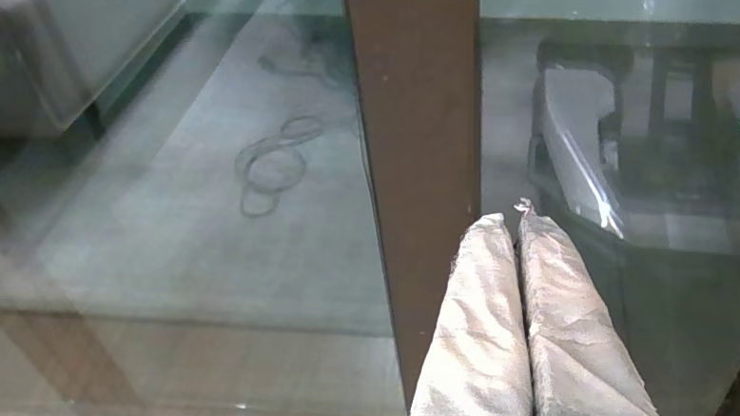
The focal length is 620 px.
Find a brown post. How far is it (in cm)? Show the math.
Position in the image: (418, 109)
Opposite edges: (367, 162), (480, 146)
Apparent span = √((480 − 367)² + (162 − 146)²) = 114 px
Actual span ≈ 8.8 cm
Depth = focal length × actual span / apparent span = 620 × 8.8 / 114 = 47.9 cm
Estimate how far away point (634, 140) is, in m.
0.555
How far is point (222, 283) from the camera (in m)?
0.684
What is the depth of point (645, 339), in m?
0.775
